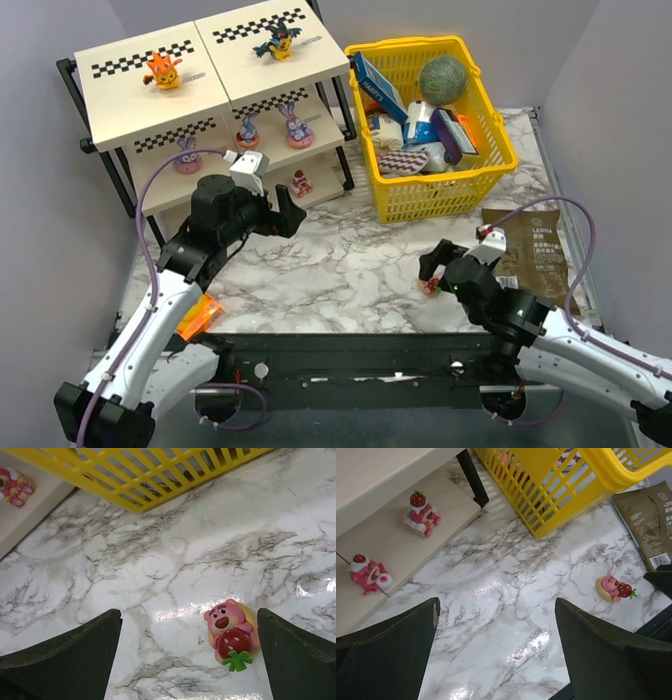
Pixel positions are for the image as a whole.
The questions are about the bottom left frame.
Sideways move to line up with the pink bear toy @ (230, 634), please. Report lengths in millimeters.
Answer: 34mm to the right
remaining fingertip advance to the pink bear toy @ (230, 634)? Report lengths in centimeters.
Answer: 1.9cm
